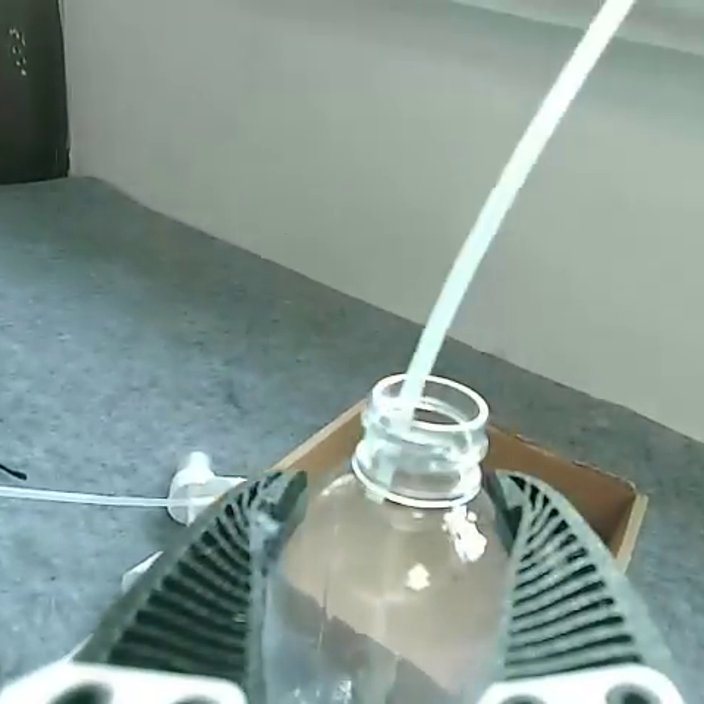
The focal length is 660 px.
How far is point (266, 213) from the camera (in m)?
0.605
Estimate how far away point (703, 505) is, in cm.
40.7
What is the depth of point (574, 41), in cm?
42.7
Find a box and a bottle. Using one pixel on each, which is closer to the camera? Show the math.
Box: pixel (612, 505), depth ≈ 34.3 cm
Bottle: pixel (387, 580), depth ≈ 10.0 cm
Depths: 10.0 < 34.3
Answer: bottle
